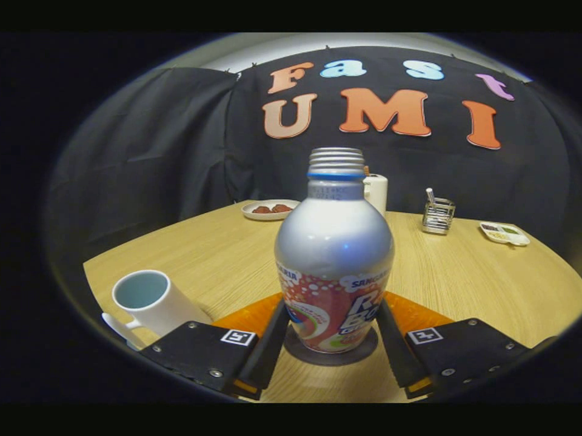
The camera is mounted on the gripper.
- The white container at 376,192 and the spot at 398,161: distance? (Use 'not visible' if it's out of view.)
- About 0.298 metres.
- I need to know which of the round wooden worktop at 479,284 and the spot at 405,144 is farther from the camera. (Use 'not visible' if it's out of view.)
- The spot at 405,144.
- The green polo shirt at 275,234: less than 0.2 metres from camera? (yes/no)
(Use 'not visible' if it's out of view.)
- not visible
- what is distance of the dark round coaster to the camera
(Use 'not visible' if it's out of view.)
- About 0.128 metres.
